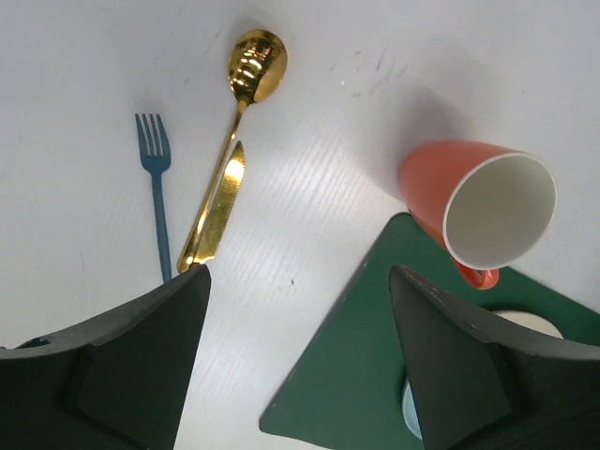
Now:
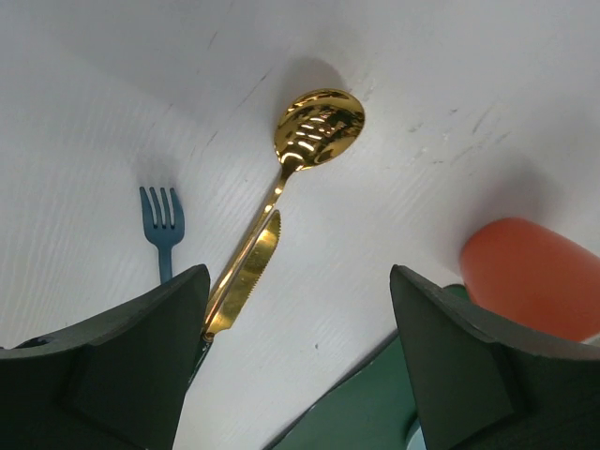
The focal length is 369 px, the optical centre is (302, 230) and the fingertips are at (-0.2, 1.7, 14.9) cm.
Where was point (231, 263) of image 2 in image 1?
[208, 190]
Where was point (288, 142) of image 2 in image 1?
[236, 73]
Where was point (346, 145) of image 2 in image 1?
[279, 76]
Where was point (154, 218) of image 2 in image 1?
[147, 148]
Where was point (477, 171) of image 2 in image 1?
[390, 101]
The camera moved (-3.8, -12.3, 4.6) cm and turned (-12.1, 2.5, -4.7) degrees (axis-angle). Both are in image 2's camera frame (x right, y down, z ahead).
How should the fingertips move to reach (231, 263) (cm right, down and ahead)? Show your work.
Same point in image 1: (208, 190)
Lens distortion: small
Without the rotation = (208, 190) rotated by (12.1, -2.5, 4.7) degrees = (193, 98)
Shift in y = 98 - 263 = -165 px
Pixels from centre = 98 - 230 = -132 px
Depth = (focal length × move down - pixels from centre × move ahead) / shift = (369 × (-12.3) - (-132) × 4.6) / (-165) = (-4538.7 - (-607.2)) / (-165) = -3931.5 / (-165) = 23.8 cm
Right of the camera = (x - centre x) × depth / focal length = (231 - 302) × 23.8 / 369 = -4.6 cm
Down from the camera = (y - centre y) × depth / focal length = (263 - 230) × 23.8 / 369 = 2.1 cm
Offset = (right, down, depth) - fingertips = (-4.6, 2.1, 23.8) - (-0.2, 1.7, 14.9) = (-4.4, 0.4, 8.9) cm
If I closed now, would that point be between the fingertips? no
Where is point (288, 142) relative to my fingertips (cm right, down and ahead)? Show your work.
Same point in image 1: (236, 73)
Lens distortion: small
Without the rotation = (236, 73) rotated by (12.1, -2.5, 4.7) degrees = (228, -38)
Shift in y = -38 - 142 = -180 px
Pixels from centre = -38 - 230 = -268 px
Depth = (focal length × move down - pixels from centre × move ahead) / shift = (369 × (-12.3) - (-268) × 4.6) / (-180) = (-4538.7 - (-1232.8)) / (-180) = -3305.9 / (-180) = 18.4 cm
Right of the camera = (x - centre x) × depth / focal length = (288 - 302) × 18.4 / 369 = -0.7 cm
Down from the camera = (y - centre y) × depth / focal length = (142 - 230) × 18.4 / 369 = -4.4 cm
Offset = (right, down, depth) - fingertips = (-0.7, -4.4, 18.4) - (-0.2, 1.7, 14.9) = (-0.5, -6.1, 3.5) cm
If I closed now, would that point be between the fingertips? no
